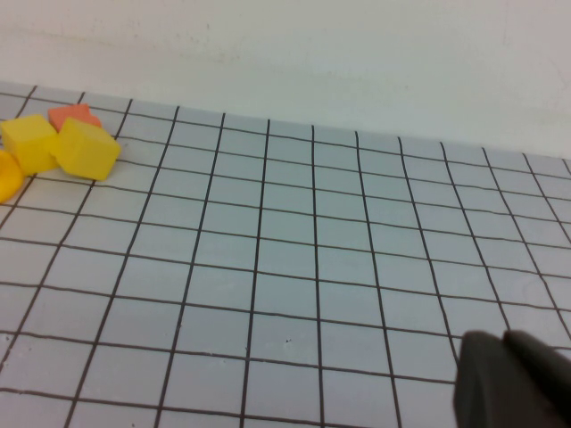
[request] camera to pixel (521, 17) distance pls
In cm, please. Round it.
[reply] 56 cm
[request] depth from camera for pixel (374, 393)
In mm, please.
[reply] 386 mm
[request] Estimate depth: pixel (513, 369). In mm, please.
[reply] 95 mm
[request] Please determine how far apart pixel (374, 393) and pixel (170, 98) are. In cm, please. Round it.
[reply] 40 cm
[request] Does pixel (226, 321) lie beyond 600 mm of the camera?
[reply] no
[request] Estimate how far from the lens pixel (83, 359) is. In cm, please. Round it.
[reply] 37 cm
